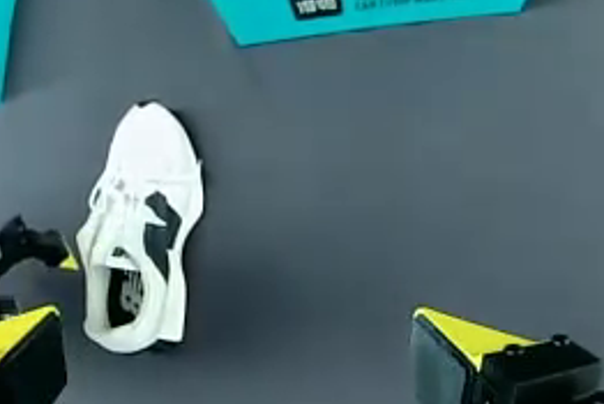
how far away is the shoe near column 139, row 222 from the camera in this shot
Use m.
about 0.497 m

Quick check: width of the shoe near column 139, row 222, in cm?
about 12.1 cm

